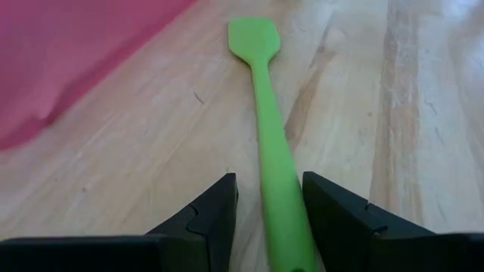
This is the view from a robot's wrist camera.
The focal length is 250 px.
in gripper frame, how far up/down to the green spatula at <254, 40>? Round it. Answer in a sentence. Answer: The TCP, moving up or down in gripper coordinates to center on the green spatula at <254, 40>, needs to go 6 cm up.
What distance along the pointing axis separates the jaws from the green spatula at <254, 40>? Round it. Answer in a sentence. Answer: Along where the gripper points, the separation between its tips and the green spatula at <254, 40> is 9 cm.
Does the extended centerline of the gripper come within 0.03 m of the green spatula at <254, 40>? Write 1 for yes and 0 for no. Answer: 0
